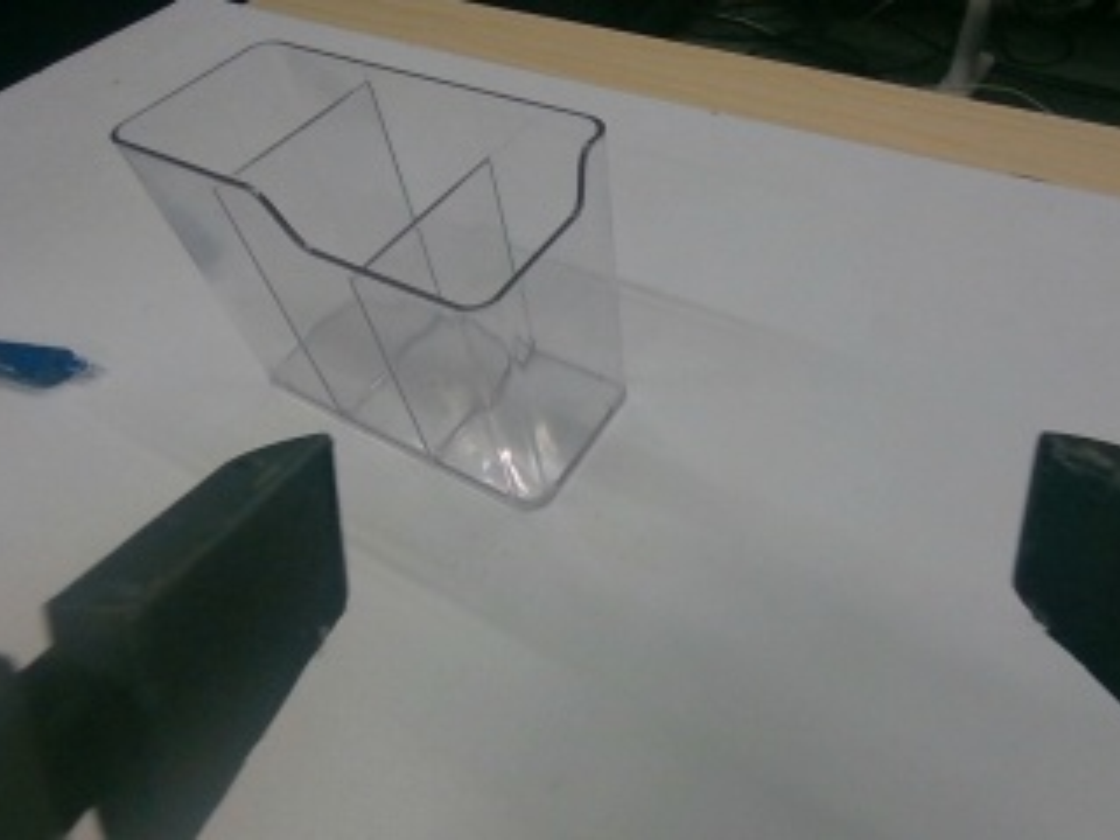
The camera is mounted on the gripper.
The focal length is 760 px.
**If the robot picked up the organizer at (379, 197), would it need to carry it left or right to reach the blue pen at (40, 365)?**
left

**Would you say the organizer at (379, 197) is wider than 7.3cm?**
yes

**The blue pen at (40, 365) doesn't move. Which direction in the frame, up or down, does the organizer at (379, 197) have to travel to reach it?**
down

